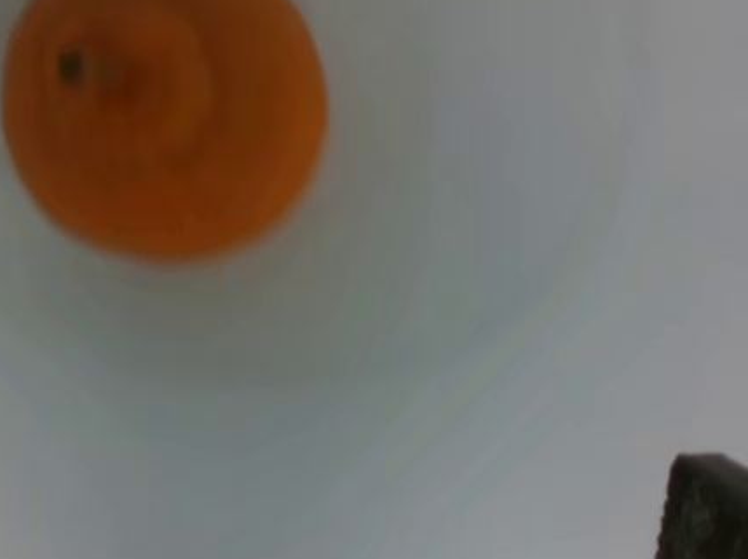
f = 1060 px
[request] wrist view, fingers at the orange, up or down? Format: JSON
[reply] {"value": "up"}
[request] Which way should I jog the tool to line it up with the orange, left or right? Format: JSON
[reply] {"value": "left"}
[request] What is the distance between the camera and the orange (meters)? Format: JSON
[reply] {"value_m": 0.231}
